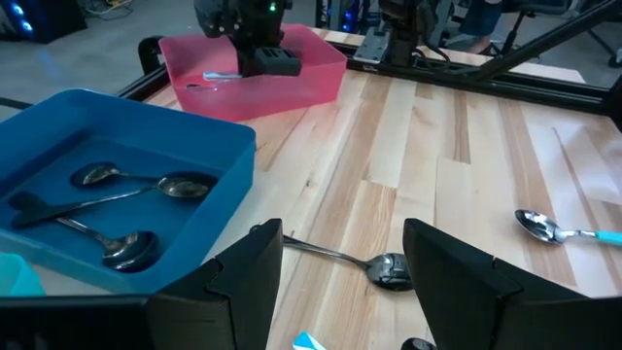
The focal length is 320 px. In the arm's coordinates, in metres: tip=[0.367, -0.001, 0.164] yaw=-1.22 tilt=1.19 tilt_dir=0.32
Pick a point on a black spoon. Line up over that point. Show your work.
Black spoon: pixel (374, 266)
Going straight down, the gripper lands: below the picture
Offset right in the picture ≈ 0.055 m
Offset up in the picture ≈ 0.090 m
Picture right, in the arm's axes = (cos(yaw), sin(yaw)) = (cos(-1.22), sin(-1.22)) = (0.344, -0.939)
Picture up, in the arm's axes = (-sin(yaw), cos(yaw)) = (0.939, 0.344)
Move = offset right * picture right + offset up * picture up = 0.055 * (0.344, -0.939) + 0.090 * (0.939, 0.344) = (0.103, -0.021) m
New position = tip + move = (0.367, -0.001) + (0.103, -0.021) = (0.470, -0.022) m
Distance to move = sqrt(0.103^2 + (-0.021)^2) = 0.105 m
Lined up already (within 0.02 m)? 0.105 >= 0.02, so no
